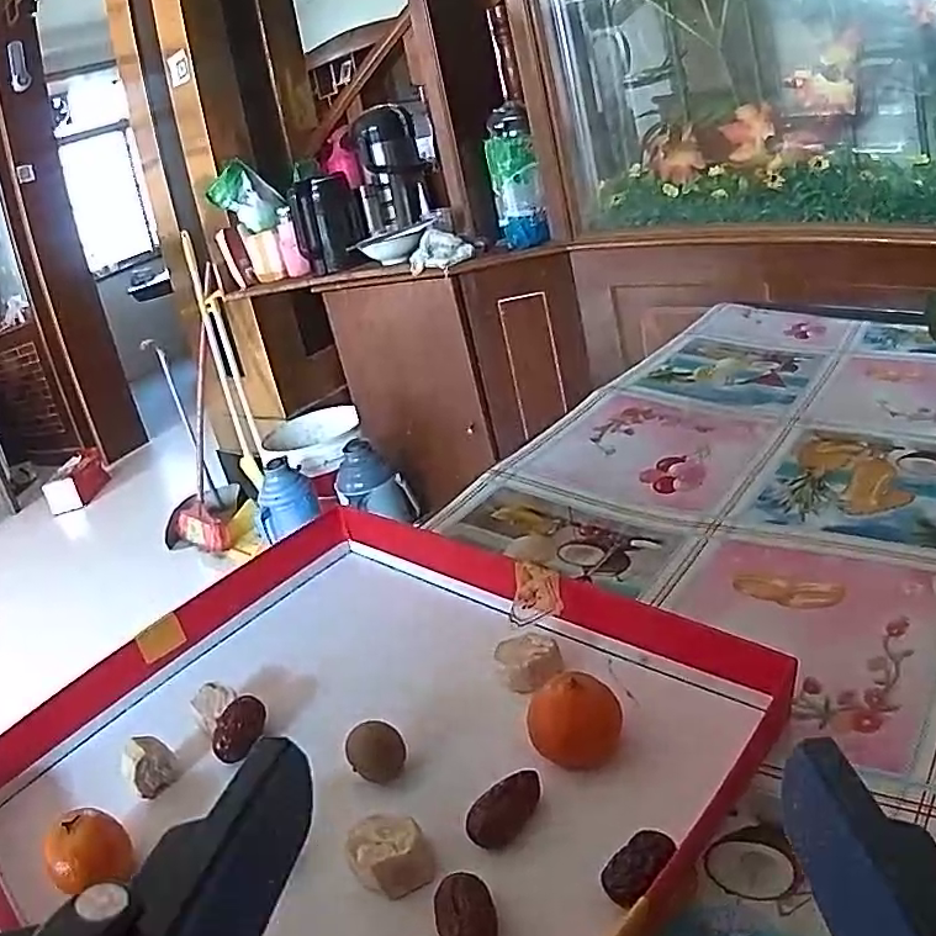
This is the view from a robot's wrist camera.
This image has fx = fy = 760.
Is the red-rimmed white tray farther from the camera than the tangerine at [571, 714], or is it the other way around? The red-rimmed white tray.
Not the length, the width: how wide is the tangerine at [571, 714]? 0.033 m.
